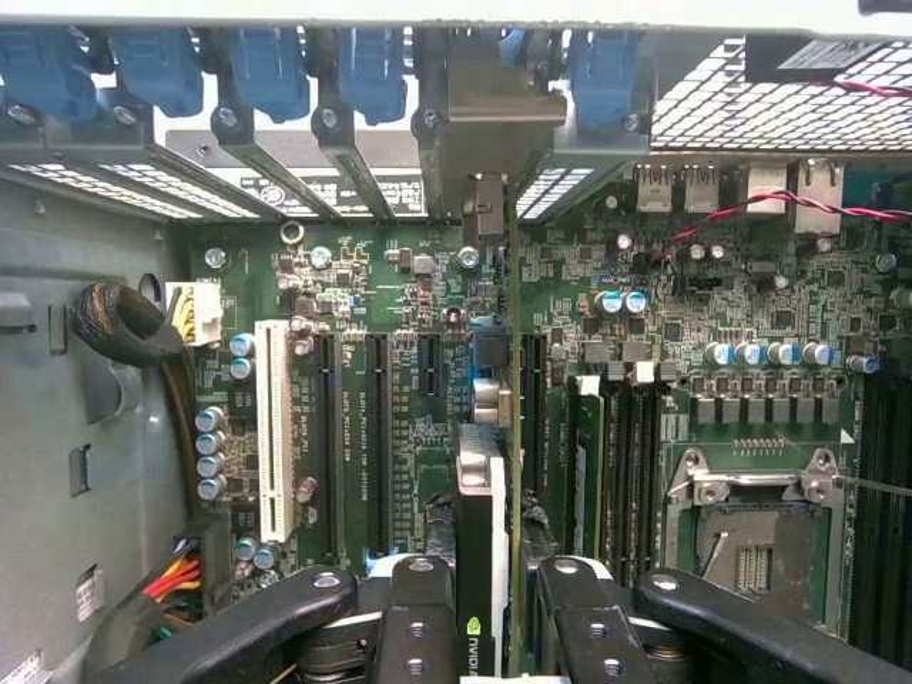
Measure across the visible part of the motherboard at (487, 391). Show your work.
Physical size ≈ 27.4 cm
Edge pixels: (197, 374), (861, 415)
Size in the image = √((861 - 197)² + (415 - 374)²) = 665 px
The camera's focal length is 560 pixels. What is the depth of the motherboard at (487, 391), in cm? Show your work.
Depth = focal length · physical size / size in the image = 560 · 27.4 / 665 = 23.1 cm
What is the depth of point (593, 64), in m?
0.100
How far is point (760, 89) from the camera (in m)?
0.132
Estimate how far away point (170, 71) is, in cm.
10.0
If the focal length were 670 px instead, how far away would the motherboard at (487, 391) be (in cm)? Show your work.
Depth = focal length · physical size / size in the image = 670 · 27.4 / 665 = 27.6 cm
